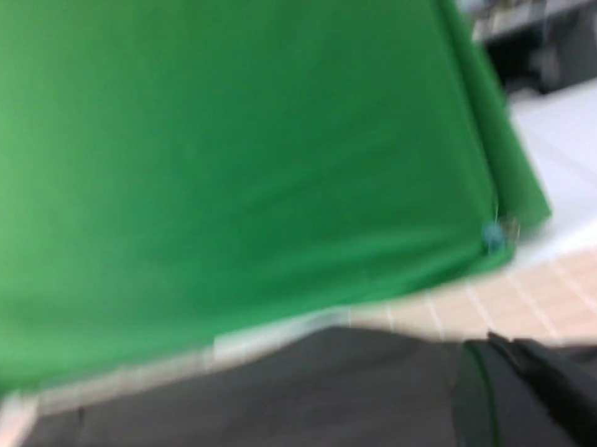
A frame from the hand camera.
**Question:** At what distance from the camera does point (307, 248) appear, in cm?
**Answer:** 69.7 cm

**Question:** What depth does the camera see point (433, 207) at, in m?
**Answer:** 0.671 m

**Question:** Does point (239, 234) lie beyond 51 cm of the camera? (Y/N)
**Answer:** Y

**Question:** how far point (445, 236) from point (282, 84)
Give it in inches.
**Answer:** 10.4 in

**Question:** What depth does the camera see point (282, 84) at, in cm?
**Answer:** 63.4 cm

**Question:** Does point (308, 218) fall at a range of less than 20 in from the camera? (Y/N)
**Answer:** N

